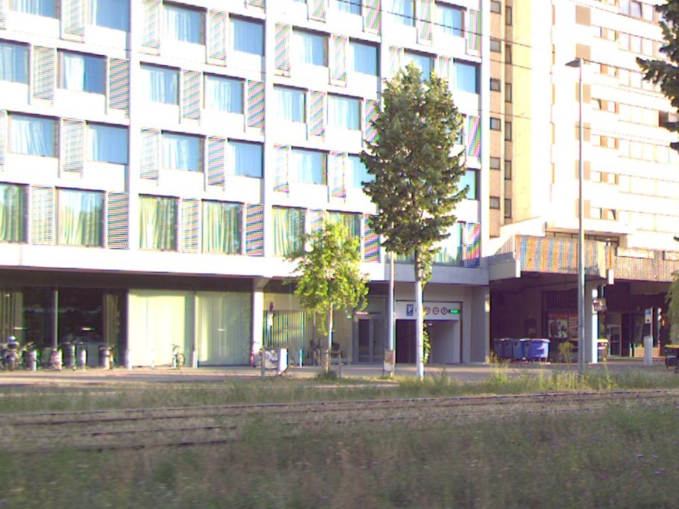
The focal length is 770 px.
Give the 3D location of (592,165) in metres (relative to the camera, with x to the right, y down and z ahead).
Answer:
(19.56, -6.82, 58.41)

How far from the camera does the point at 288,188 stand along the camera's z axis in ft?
128

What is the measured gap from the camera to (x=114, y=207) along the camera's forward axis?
36.6m

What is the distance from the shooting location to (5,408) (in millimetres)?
12879

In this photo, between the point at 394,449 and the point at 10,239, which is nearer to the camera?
the point at 394,449

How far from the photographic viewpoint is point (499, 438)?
8141 millimetres

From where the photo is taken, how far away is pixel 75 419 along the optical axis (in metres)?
11.5

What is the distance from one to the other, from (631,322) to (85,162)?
35.2 m

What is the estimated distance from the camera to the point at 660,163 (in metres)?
60.6

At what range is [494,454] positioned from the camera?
24.0 ft

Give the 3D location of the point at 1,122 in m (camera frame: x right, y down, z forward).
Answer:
(-13.31, -4.97, 35.69)

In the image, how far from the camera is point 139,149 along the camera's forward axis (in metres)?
37.2

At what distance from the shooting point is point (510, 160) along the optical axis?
56.3 m

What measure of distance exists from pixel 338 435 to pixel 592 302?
125ft

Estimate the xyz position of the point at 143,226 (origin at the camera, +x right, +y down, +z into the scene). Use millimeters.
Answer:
(-8387, -1083, 37203)

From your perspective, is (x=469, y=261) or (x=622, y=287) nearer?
(x=469, y=261)

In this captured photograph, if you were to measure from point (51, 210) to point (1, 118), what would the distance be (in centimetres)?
392

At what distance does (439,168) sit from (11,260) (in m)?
23.5

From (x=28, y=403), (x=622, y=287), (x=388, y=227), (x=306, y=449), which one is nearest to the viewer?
(x=306, y=449)

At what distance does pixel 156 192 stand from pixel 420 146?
73.4ft

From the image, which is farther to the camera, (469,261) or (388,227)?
(469,261)

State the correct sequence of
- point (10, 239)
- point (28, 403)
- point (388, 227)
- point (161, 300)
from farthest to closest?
point (161, 300) > point (10, 239) > point (388, 227) > point (28, 403)

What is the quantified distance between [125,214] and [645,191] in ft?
135
